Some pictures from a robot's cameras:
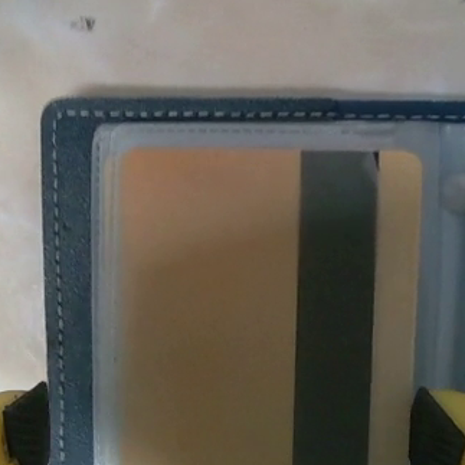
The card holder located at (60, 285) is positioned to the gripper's left.
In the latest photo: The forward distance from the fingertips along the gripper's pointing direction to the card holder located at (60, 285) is 3.5 cm.
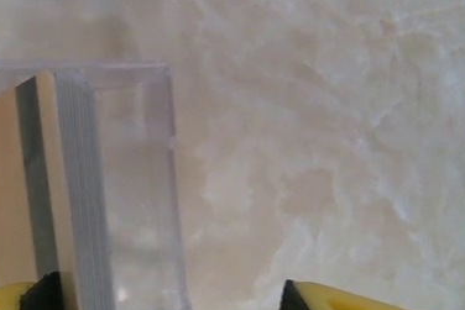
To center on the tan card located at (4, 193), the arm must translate left.
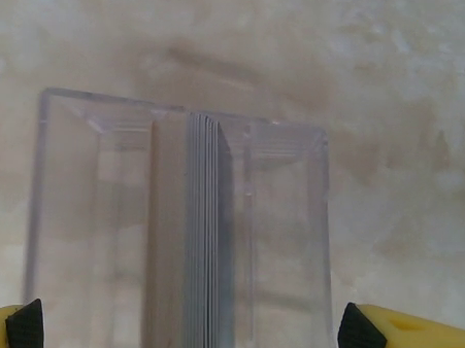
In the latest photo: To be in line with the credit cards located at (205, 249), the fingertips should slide 0.8 cm right.
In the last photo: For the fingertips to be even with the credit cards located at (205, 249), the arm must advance 7.8 cm.
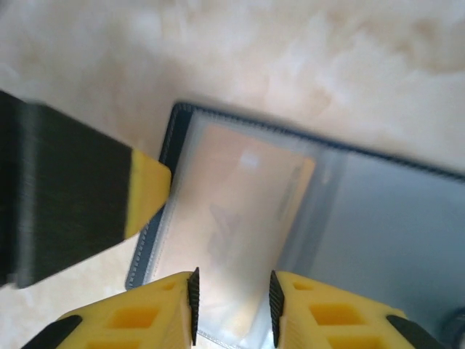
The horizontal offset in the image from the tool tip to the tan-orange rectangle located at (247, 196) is 0.7 cm right.
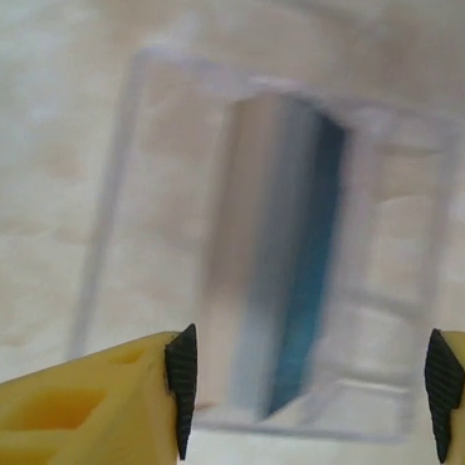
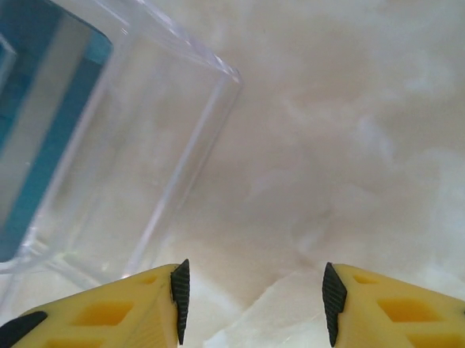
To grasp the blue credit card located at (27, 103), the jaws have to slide left.
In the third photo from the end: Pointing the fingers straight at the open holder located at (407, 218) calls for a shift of 7.0 cm right and 0.8 cm up.
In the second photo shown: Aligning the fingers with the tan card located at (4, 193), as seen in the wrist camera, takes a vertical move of 0.7 cm up.
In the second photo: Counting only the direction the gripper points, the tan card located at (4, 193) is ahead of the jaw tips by 2.8 cm.
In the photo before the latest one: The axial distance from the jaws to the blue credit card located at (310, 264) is 9.4 cm.
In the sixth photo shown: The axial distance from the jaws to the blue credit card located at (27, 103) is 2.3 cm.
